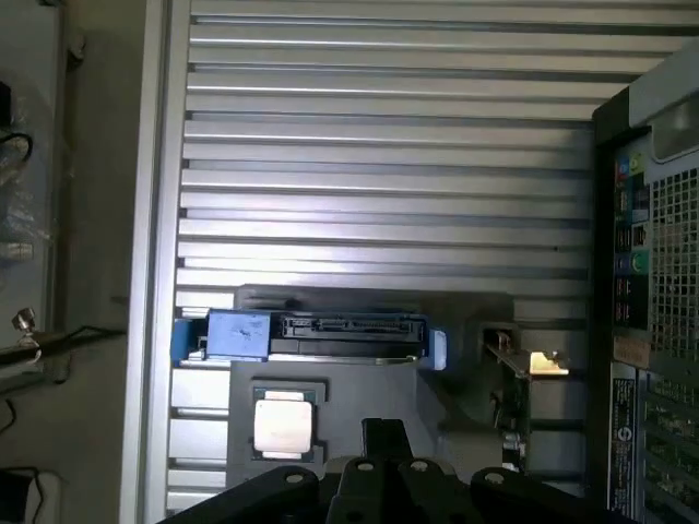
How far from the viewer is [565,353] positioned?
0.34 m

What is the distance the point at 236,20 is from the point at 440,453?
1.183 feet

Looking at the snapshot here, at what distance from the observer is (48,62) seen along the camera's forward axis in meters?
1.10

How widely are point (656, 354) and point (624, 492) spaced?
119 millimetres

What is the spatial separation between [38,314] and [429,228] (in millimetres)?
1150

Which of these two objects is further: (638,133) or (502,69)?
(502,69)

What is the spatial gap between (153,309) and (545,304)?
31.6 centimetres

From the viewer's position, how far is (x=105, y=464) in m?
1.20

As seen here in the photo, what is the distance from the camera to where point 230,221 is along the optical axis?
34.8cm

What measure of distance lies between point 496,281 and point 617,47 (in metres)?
0.22

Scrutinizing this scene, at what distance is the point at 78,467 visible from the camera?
3.951 feet

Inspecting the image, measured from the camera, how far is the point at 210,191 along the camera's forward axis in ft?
1.15

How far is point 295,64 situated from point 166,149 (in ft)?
0.41

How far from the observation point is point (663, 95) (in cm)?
25.5

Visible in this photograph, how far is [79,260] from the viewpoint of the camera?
1.21m

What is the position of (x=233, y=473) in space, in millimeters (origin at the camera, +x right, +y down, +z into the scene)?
(-89, 159, 330)

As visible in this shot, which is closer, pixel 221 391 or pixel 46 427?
pixel 221 391

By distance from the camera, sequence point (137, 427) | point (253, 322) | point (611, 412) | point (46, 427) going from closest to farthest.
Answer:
point (253, 322), point (611, 412), point (137, 427), point (46, 427)

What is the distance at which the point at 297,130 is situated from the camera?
0.35 meters

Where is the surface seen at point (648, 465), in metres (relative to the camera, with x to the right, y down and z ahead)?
(0.215, 0.143, 0.305)

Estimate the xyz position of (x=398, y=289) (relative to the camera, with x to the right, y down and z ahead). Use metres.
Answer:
(0.039, 0.018, 0.341)

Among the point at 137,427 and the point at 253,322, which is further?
the point at 137,427

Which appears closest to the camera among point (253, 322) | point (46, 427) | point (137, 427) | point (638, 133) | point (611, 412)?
point (253, 322)
